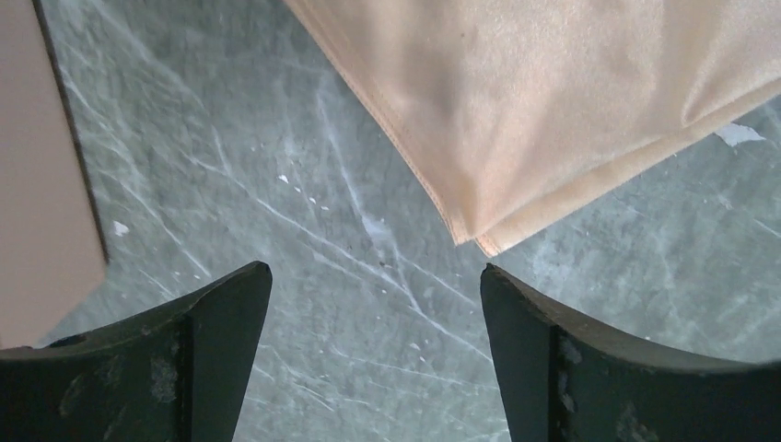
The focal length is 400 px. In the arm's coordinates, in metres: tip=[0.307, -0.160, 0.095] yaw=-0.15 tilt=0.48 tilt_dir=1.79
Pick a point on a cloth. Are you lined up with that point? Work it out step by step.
Cloth: at (532, 98)
Where the gripper would land: (407, 190)
Gap right in the image: about 0.060 m
Gap up in the image: about 0.053 m
Image right, in the arm's axes = (cos(yaw), sin(yaw)) = (cos(-0.15), sin(-0.15)) = (0.989, -0.149)
Image up, in the arm's axes = (-sin(yaw), cos(yaw)) = (0.149, 0.989)
Move = gap right * image right + gap up * image up = 0.060 * (0.989, -0.149) + 0.053 * (0.149, 0.989) = (0.067, 0.043) m
Goal = tip + move = (0.307, -0.160) + (0.067, 0.043) = (0.374, -0.117) m
Length of the move = sqrt(0.067^2 + 0.043^2) = 0.080 m
Lined up (within 0.02 m)? 0.080 >= 0.02, so no
